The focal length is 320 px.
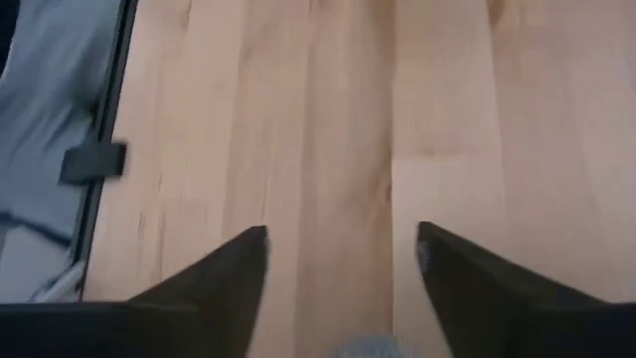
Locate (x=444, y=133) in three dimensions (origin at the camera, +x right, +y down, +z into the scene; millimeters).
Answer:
(59, -20, 146)

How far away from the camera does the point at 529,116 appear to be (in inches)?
5.31

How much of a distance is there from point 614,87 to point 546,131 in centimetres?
2.9

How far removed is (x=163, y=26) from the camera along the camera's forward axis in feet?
0.77

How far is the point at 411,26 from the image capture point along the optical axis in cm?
16.4

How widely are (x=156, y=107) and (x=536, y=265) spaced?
0.23 meters

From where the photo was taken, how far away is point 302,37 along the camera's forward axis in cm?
18.6

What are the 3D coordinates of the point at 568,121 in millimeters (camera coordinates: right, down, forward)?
(103, -23, 129)

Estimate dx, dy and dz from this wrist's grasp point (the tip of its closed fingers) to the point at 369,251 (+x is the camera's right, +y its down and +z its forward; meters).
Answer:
(0.014, 0.014, 0.037)

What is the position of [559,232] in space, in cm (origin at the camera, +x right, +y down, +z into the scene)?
(9.4, 2.0, 12.2)

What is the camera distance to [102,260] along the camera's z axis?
7.97 inches

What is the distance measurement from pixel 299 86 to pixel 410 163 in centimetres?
7.6

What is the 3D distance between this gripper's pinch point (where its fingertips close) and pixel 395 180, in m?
0.05

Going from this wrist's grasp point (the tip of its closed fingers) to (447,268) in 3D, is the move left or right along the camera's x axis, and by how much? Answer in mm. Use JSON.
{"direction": "right", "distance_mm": 25}

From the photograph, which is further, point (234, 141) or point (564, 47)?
point (234, 141)

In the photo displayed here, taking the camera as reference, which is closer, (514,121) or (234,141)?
(514,121)

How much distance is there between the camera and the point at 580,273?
0.12 m

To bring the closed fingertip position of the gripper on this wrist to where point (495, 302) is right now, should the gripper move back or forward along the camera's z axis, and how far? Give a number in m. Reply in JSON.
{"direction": "back", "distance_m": 0.042}

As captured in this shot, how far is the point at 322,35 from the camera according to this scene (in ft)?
0.59

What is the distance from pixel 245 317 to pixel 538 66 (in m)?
0.15

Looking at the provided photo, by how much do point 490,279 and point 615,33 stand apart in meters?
0.13

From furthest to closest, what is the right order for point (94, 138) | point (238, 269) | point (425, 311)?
point (94, 138) > point (425, 311) > point (238, 269)

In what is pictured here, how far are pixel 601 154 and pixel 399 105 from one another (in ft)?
0.27

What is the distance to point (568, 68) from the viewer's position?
13.4cm

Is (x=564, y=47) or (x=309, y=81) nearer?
(x=564, y=47)

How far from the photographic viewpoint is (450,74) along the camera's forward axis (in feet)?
0.49

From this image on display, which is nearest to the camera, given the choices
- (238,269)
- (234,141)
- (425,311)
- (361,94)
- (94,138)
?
(238,269)
